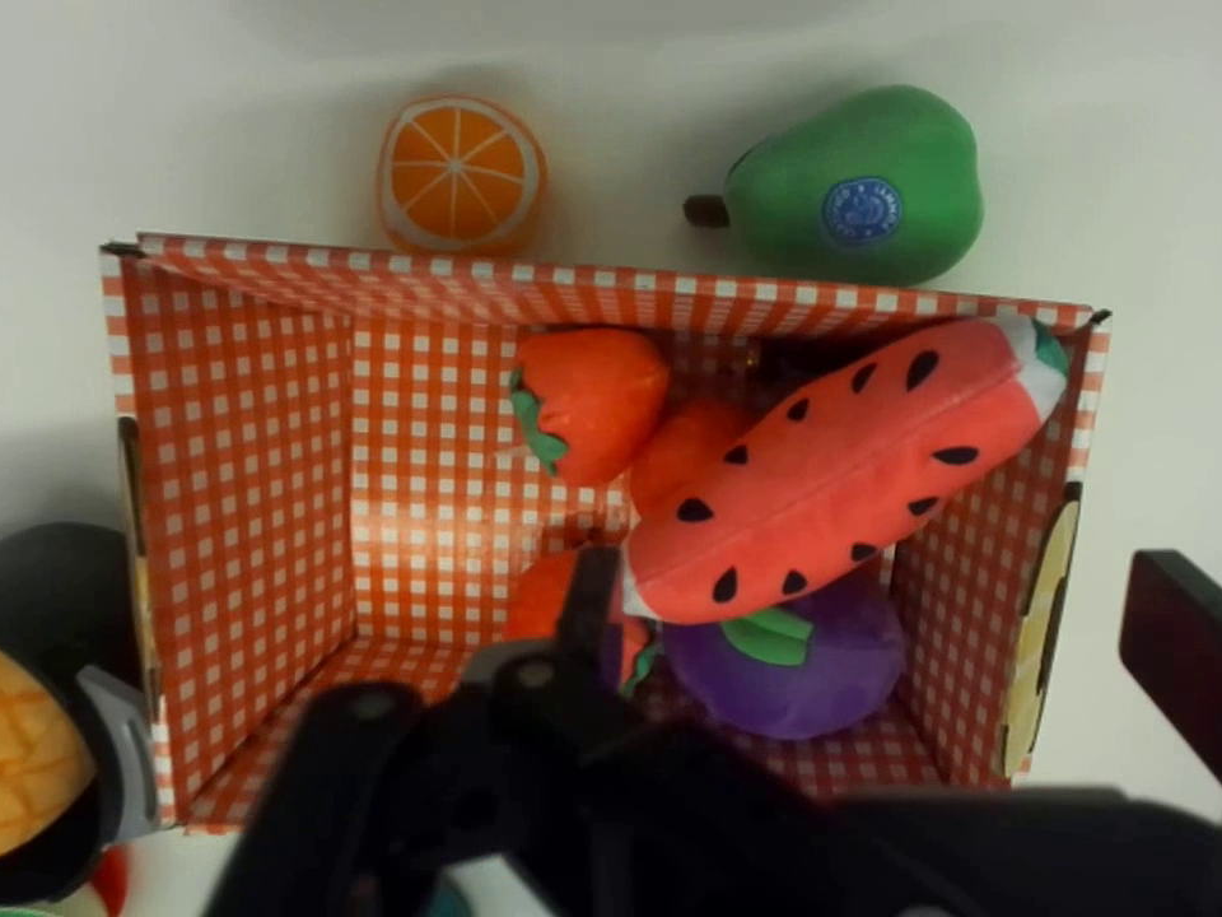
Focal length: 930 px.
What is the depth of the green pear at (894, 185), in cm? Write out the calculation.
Actual size: about 7.5 cm
Edges: (752, 257), (975, 145)
Size in pixels = sqrt((975 - 752)^2 + (257 - 145)^2) = 250 px
Distance = focal length * actual size / size in pixels = 930 * 7.5 / 250 = 27.9 cm
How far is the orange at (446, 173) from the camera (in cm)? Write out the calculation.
Actual size: about 5.3 cm
Edges: (379, 171), (546, 178)
Size in pixels = sqrt((546 - 379)^2 + (178 - 171)^2) = 167 px
Distance = focal length * actual size / size in pixels = 930 * 5.3 / 167 = 29.5 cm
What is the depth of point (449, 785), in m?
0.112
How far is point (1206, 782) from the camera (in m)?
0.402
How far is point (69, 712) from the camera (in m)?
0.282
